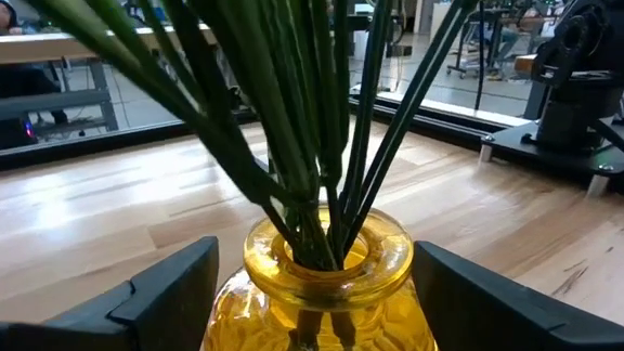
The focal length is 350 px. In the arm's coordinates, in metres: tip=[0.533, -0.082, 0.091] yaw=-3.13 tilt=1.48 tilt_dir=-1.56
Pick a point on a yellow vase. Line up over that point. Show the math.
Yellow vase: pixel (359, 346)
Where the gripper would land: below the picture
Offset right in the picture ≈ 0.010 m
Offset up in the picture ≈ -0.021 m (as if seen from straight overhead; perspective puts the point's pixel above the landing spot)
Picture right, in the arm's axes = (cos(yaw), sin(yaw)) = (cos(-3.13), sin(-3.13)) = (-1.000, -0.012)
Picture up, in the arm's axes = (-sin(yaw), cos(yaw)) = (0.012, -1.000)
Move = offset right * picture right + offset up * picture up = 0.010 * (-1.000, -0.012) + (-0.021) * (0.012, -1.000) = (-0.010, 0.021) m
Goal = tip + move = (0.533, -0.082) + (-0.010, 0.021) = (0.523, -0.061) m
Length of the move = sqrt((-0.010)^2 + 0.021^2) = 0.023 m
Already lined up (within 0.02 m)? 0.023 >= 0.02, so no
